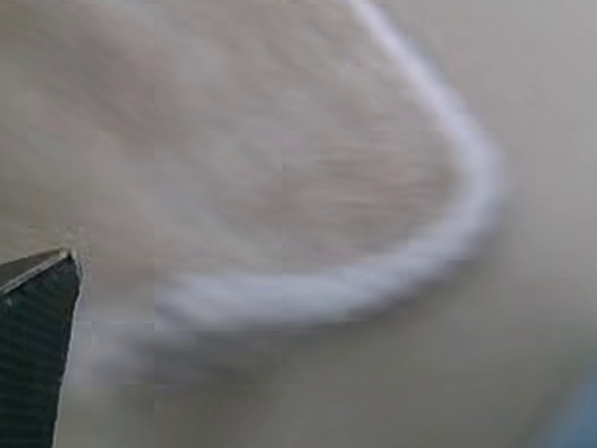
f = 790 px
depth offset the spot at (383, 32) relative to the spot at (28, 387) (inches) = 4
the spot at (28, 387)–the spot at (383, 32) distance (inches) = 5
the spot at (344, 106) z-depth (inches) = 7
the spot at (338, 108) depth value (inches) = 7
